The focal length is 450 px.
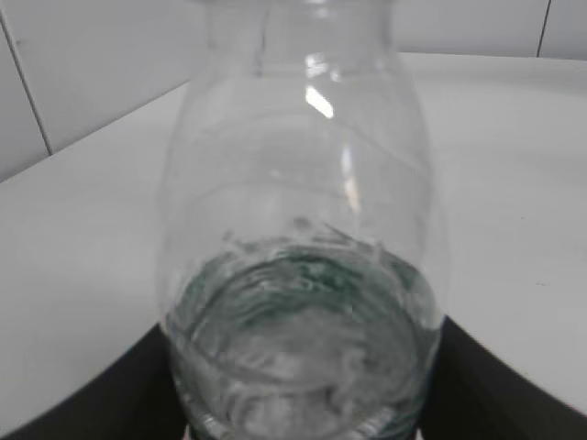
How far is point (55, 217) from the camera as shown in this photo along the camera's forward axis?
309mm

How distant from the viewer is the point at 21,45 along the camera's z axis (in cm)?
35.7

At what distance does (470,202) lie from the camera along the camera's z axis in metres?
0.293

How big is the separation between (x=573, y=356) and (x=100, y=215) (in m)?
0.280

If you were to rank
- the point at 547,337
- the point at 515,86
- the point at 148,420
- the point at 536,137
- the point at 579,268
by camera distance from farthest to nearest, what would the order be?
the point at 515,86, the point at 536,137, the point at 579,268, the point at 547,337, the point at 148,420

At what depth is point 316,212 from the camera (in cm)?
29.3

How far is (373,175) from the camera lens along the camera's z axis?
1.082ft

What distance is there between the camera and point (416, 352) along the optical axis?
111 millimetres

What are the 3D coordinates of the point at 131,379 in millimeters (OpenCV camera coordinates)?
(-30, 32, 83)

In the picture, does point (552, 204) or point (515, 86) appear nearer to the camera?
point (552, 204)

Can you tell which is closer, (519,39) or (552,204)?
(552,204)

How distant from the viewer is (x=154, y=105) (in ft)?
1.585

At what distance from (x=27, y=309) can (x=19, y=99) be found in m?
0.203

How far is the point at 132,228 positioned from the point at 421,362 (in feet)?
0.755

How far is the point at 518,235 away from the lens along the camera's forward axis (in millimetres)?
262

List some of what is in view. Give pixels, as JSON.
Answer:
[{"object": "clear bottle", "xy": [298, 275]}]

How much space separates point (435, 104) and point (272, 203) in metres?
0.226

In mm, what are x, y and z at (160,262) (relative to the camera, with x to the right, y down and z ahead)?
(-77, 33, 262)
